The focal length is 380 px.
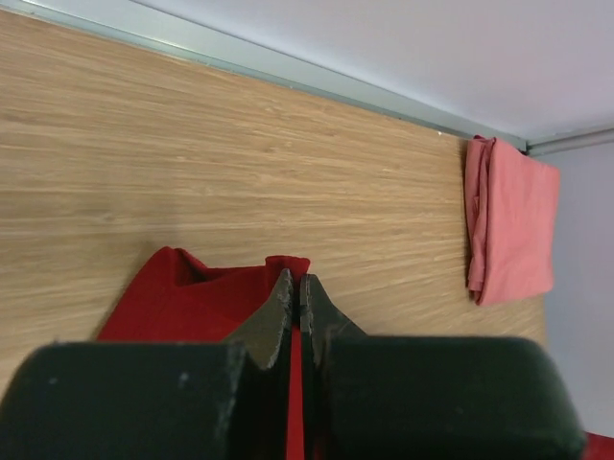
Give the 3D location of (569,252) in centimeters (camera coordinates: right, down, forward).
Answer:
(48.6, 3.8, 69.3)

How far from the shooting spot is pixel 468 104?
1.589 feet

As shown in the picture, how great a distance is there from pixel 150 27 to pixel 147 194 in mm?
104

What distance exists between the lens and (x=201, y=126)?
249mm

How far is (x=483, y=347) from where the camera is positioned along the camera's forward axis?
1.33 inches

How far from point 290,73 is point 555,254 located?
0.653 m

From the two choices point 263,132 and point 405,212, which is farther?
point 405,212

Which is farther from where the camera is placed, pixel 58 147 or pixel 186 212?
pixel 186 212

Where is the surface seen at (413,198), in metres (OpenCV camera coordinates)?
(0.115, -0.036, 0.411)

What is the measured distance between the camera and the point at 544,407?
1.20 inches

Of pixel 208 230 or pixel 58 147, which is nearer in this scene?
pixel 58 147

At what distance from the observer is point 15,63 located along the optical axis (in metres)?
0.184

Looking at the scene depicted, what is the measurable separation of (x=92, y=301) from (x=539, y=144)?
0.776 metres

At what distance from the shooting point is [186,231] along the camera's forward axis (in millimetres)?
238

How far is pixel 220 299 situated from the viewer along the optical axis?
7.88 inches

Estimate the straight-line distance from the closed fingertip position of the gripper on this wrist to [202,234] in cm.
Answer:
11.7

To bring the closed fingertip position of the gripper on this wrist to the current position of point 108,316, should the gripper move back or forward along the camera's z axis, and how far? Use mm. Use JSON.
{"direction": "forward", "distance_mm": 56}

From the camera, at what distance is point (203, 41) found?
0.254 m

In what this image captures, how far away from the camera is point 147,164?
0.733ft

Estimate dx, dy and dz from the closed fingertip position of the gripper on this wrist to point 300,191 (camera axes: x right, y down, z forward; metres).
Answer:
(-0.002, -0.051, 0.154)

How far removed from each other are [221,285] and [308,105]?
0.598 feet

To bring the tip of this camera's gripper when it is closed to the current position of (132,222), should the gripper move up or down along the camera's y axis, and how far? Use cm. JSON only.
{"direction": "up", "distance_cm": 2.4}

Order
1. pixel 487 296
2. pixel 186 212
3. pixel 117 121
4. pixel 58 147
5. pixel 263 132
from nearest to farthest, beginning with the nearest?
pixel 58 147, pixel 117 121, pixel 186 212, pixel 263 132, pixel 487 296

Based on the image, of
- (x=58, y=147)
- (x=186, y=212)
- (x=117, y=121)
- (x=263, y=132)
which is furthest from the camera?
(x=263, y=132)

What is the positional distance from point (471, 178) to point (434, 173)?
0.232 ft

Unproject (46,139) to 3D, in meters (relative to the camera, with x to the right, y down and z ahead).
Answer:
(-0.134, -0.047, 0.190)

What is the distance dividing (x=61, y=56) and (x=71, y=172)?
2.44 inches
